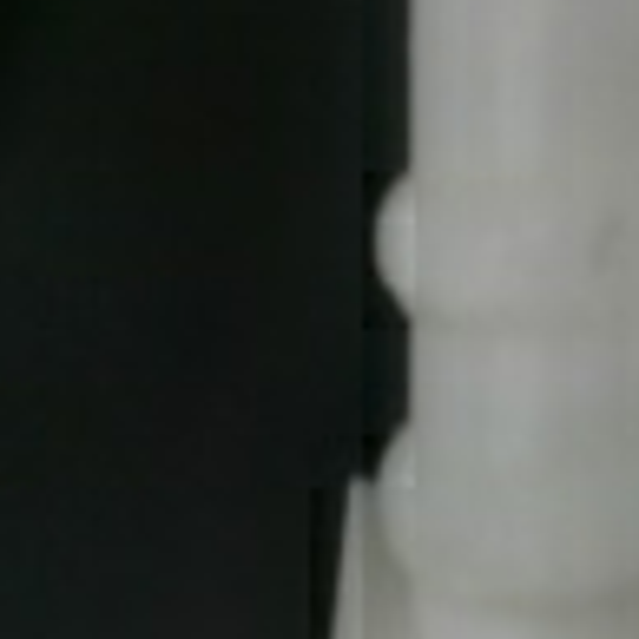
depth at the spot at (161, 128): 10.7 cm
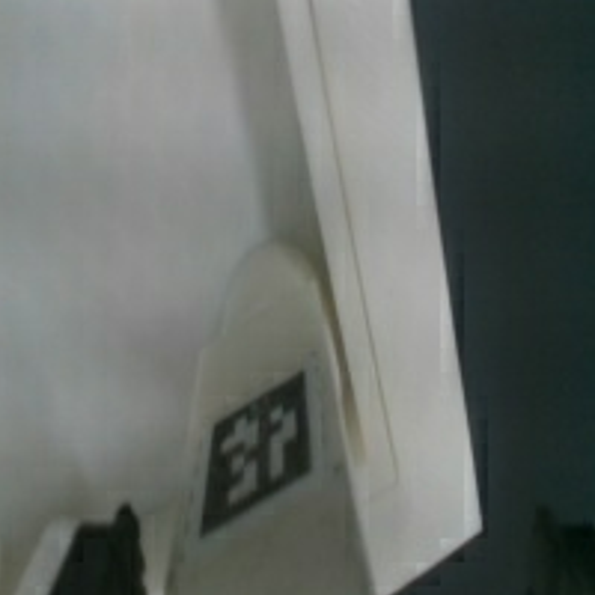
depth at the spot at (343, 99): 10.7 cm
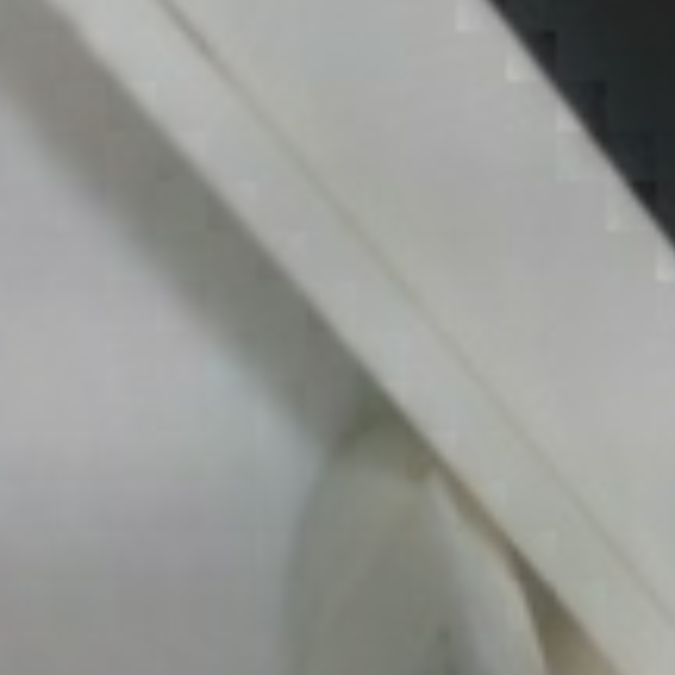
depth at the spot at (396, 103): 10.9 cm
